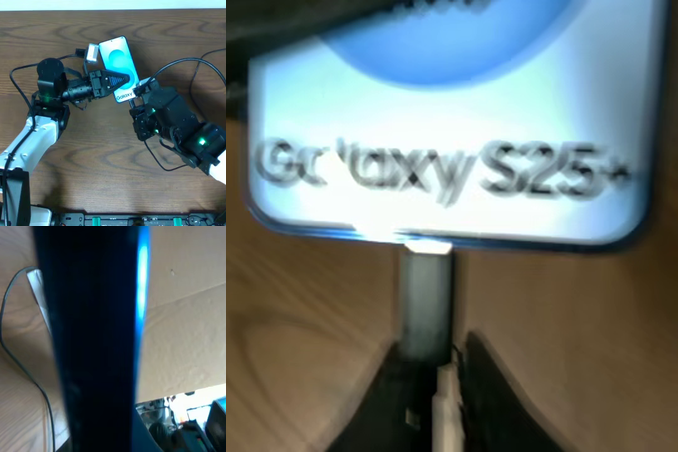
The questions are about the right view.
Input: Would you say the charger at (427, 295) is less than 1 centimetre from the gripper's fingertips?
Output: No.
